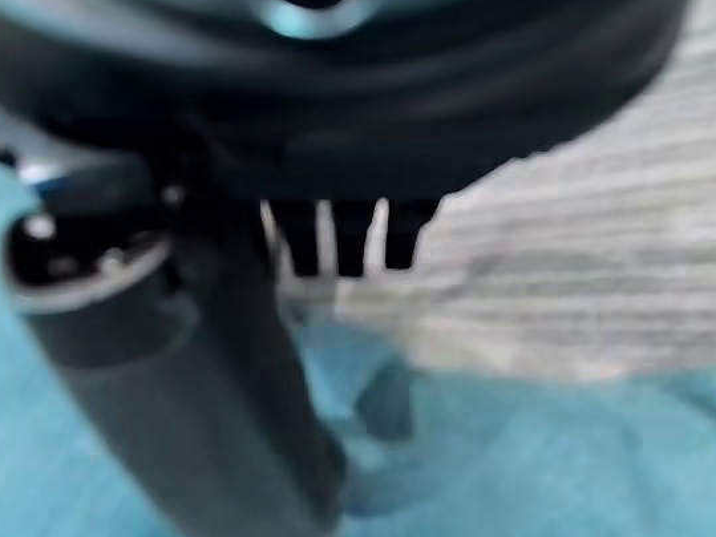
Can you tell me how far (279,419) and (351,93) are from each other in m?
0.063

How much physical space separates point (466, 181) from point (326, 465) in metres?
0.078

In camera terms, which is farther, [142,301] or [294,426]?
[294,426]

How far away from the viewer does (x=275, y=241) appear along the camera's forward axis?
123 mm

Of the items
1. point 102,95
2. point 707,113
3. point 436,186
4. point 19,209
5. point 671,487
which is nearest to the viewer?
point 102,95

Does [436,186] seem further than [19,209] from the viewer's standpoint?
No

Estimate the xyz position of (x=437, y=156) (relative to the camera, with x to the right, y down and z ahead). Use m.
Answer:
(0.012, -0.017, 0.062)

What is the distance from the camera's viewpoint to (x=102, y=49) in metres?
0.045

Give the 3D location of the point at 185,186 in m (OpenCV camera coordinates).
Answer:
(-0.026, -0.012, 0.059)

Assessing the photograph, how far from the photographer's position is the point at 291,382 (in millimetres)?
84

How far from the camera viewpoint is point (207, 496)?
80mm

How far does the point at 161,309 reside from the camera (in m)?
0.059

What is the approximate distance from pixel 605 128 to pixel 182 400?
294 millimetres

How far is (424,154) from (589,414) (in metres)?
0.170

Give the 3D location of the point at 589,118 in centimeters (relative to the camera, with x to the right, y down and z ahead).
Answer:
(3.5, -2.3, 6.3)

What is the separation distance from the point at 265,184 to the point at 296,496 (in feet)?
0.242

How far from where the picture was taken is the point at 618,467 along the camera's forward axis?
6.26 inches

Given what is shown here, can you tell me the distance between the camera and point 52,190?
0.170 ft

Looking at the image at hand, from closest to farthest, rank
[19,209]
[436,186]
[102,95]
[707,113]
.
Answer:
[102,95] < [436,186] < [19,209] < [707,113]

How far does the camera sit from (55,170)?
0.167 ft

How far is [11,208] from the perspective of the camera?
0.404 ft
